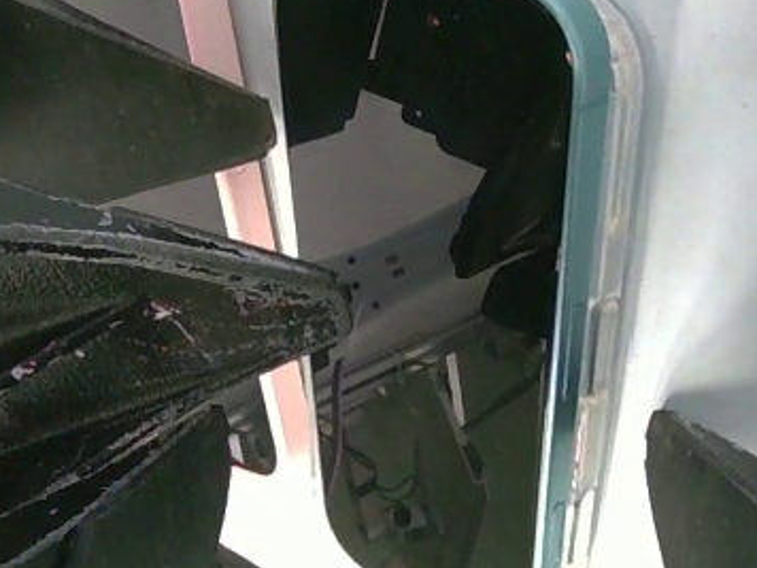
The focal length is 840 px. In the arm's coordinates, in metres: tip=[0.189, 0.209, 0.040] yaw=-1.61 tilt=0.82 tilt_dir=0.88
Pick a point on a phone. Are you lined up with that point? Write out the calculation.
Phone: pixel (462, 101)
Where the gripper would land if lowered vertically: (466, 412)
Gap right in the picture ≈ 0.003 m
Gap up in the picture ≈ 0.057 m
Picture right, in the arm's axes = (cos(yaw), sin(yaw)) = (cos(-1.61), sin(-1.61)) = (-0.039, -0.999)
Picture up, in the arm's axes = (-sin(yaw), cos(yaw)) = (0.999, -0.039)
Move = gap right * picture right + gap up * picture up = 0.003 * (-0.039, -0.999) + 0.057 * (0.999, -0.039) = (0.057, -0.005) m
New position = tip + move = (0.189, 0.209) + (0.057, -0.005) = (0.246, 0.204) m
Distance to move = sqrt(0.057^2 + (-0.005)^2) = 0.057 m
Lined up (within 0.02 m)? 0.057 >= 0.02, so no
